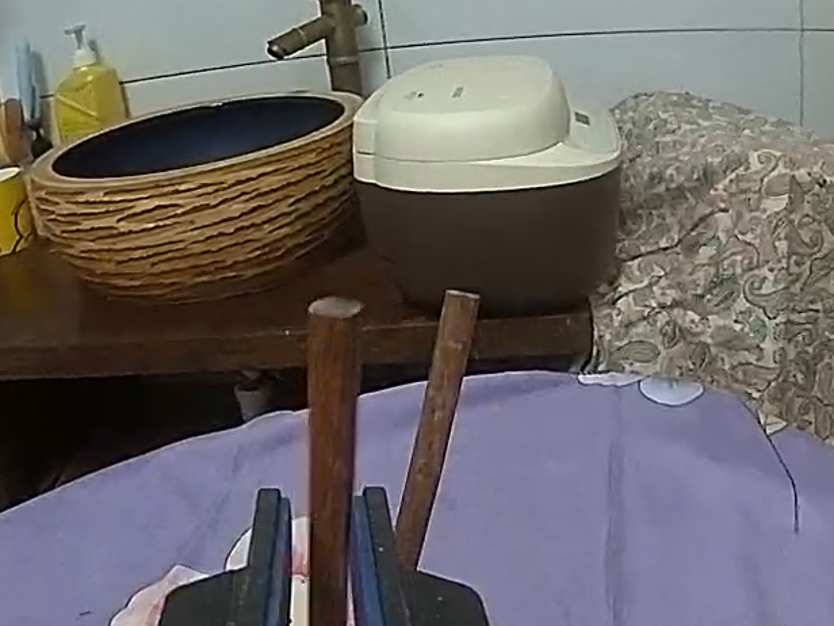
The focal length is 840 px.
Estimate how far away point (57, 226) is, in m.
0.816
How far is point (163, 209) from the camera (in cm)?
75.2
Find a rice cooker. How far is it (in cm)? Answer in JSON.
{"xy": [486, 183], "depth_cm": 63.1}
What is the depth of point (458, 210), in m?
0.649
